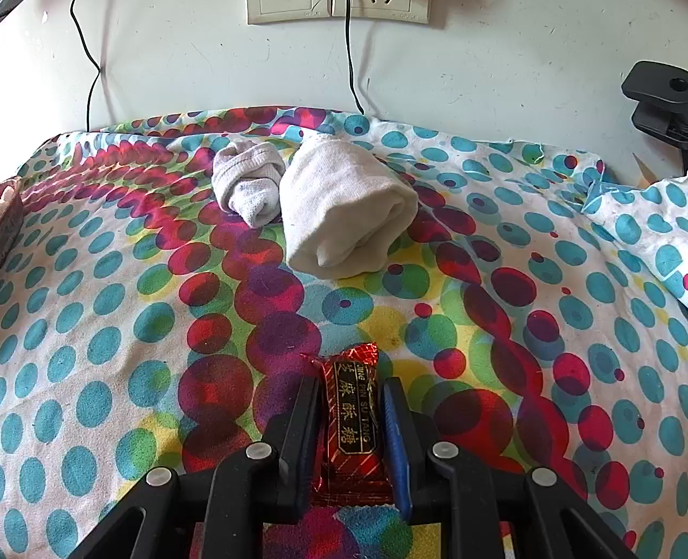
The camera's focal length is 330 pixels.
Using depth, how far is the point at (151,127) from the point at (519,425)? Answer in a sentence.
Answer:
A straight line from the point at (151,127) to the point at (519,425) would be 44.9 centimeters long.
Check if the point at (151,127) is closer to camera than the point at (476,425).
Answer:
no
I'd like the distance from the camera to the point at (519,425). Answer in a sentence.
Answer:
In camera coordinates, the point at (519,425) has a depth of 10.7 centimeters.
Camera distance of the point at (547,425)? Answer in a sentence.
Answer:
Relative to the camera, the point at (547,425) sits at a depth of 11.1 centimeters.
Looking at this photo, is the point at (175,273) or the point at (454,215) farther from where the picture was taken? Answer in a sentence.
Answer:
Comparing the point at (454,215) and the point at (175,273), the more distant object is the point at (454,215).
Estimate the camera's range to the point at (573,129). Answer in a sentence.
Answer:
The point at (573,129) is at a depth of 24.6 centimeters.
